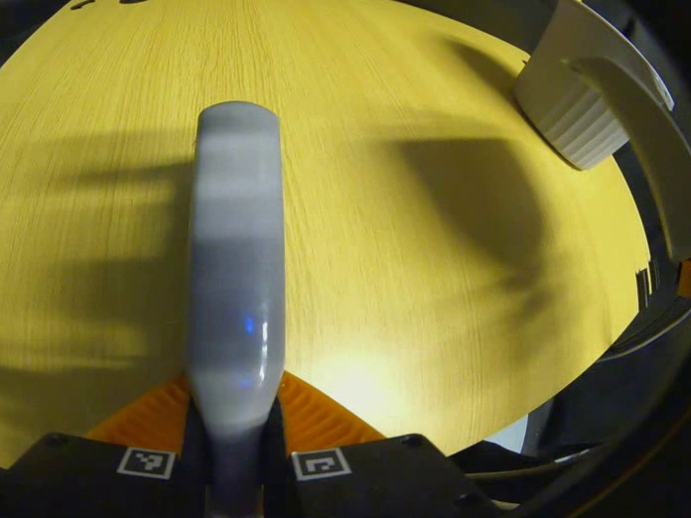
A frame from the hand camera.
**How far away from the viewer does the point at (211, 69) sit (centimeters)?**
20.6

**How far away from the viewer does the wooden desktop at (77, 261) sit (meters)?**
0.125

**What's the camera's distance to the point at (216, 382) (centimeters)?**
9.3

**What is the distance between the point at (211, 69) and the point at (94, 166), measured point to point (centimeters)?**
14.2

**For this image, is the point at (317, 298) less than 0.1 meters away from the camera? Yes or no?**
no

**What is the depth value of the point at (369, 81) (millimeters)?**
262

